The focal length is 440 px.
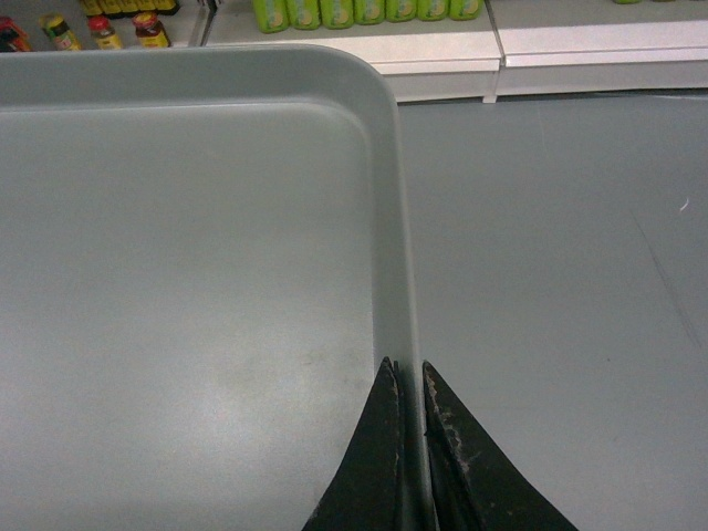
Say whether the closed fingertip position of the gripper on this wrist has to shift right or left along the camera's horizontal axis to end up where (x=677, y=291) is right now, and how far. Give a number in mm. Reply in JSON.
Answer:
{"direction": "right", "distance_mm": 697}

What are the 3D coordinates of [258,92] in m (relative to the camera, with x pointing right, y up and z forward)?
(-0.035, 0.060, 0.148)

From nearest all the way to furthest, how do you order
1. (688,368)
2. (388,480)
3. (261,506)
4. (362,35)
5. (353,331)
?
(388,480), (261,506), (353,331), (688,368), (362,35)

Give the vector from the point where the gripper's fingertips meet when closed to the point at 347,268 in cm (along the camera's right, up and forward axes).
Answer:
(-1.3, 2.4, 2.0)

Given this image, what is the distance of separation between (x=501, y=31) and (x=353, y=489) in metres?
1.49

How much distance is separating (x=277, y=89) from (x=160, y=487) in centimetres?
12.1

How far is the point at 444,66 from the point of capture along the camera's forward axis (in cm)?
125.2

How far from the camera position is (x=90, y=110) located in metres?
0.15

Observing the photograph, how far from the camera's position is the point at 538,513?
60 mm

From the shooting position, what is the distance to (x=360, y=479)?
0.07m

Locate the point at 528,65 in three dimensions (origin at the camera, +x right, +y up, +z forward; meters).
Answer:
(0.465, 0.582, 1.241)

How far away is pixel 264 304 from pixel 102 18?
1.51 m

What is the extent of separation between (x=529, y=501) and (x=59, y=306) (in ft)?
0.39

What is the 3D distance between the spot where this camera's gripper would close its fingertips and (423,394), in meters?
0.02

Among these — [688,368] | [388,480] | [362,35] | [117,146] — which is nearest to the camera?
[388,480]

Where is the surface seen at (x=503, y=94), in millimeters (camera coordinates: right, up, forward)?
(430, 543, 1346)

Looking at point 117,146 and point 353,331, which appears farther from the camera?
point 117,146

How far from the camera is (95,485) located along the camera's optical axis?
9.6 cm

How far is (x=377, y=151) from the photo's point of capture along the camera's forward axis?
130mm

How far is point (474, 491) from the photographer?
6.3cm

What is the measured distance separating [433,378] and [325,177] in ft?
0.23

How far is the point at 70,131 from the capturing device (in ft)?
0.48

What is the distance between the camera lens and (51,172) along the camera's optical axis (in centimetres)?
14.1

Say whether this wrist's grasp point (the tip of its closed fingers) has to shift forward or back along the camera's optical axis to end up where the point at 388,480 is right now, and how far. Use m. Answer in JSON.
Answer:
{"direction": "back", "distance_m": 0.036}

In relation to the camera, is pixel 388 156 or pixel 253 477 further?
pixel 388 156

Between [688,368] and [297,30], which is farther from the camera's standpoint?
[297,30]

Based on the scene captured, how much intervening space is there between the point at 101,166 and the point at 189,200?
37 mm
